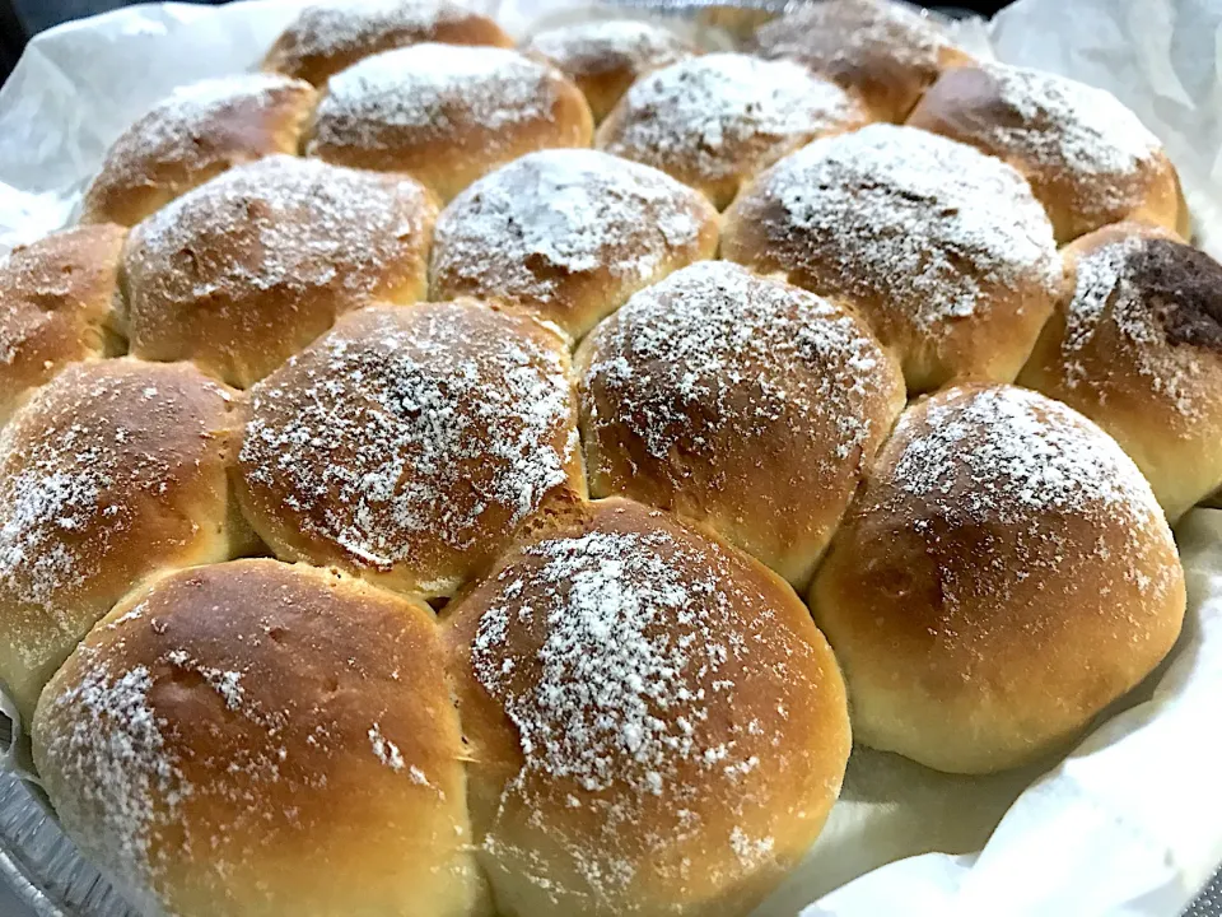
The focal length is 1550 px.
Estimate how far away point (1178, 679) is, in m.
0.245
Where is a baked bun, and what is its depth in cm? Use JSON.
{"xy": [994, 581], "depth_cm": 24.0}
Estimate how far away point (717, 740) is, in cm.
22.5
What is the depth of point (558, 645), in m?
0.231
